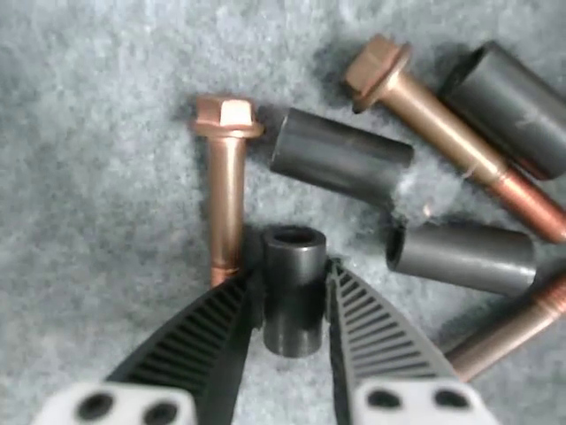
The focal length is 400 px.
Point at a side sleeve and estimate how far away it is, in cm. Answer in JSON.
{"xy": [464, 257], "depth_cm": 10.2}
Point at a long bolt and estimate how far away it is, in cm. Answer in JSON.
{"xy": [442, 124], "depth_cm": 9.8}
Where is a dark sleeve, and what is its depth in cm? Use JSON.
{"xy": [294, 305], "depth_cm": 10.7}
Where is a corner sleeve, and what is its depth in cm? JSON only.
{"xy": [517, 106], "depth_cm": 9.3}
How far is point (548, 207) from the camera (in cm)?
10.2
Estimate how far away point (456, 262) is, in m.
0.10
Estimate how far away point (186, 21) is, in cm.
10.7
